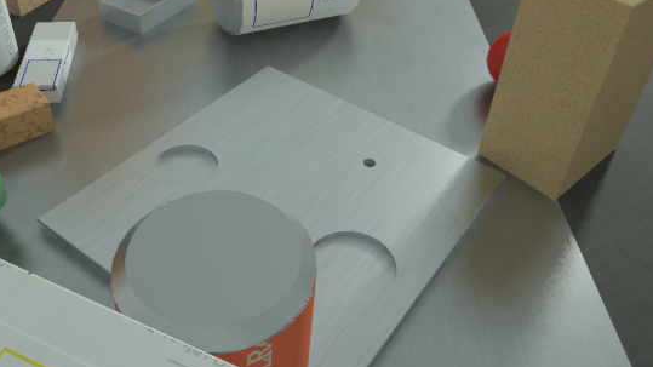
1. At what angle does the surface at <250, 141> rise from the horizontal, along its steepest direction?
0 degrees
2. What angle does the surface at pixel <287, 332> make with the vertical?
1 degree
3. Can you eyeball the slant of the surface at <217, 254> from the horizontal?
0 degrees
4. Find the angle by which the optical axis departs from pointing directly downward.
47 degrees
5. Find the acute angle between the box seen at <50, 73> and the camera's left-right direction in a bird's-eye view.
81 degrees
